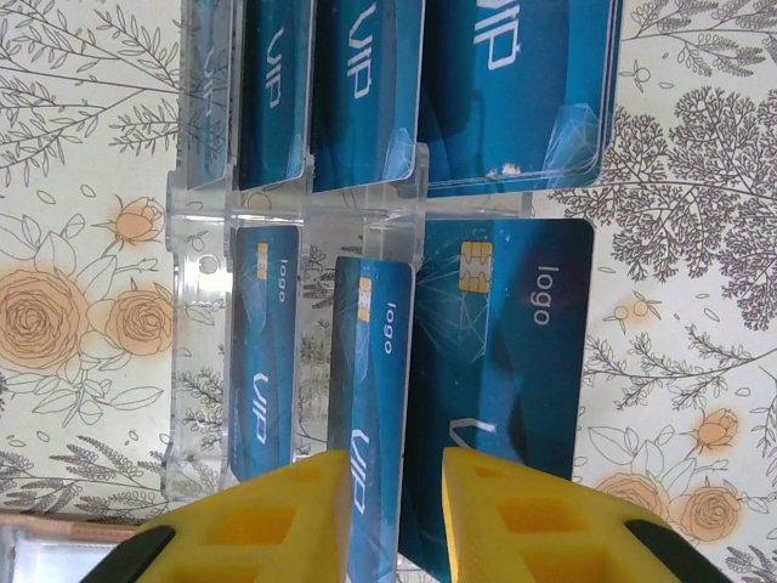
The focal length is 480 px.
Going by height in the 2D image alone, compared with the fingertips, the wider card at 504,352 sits higher.
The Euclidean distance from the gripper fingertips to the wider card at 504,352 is 0.03 m.
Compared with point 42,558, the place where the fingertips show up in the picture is higher.
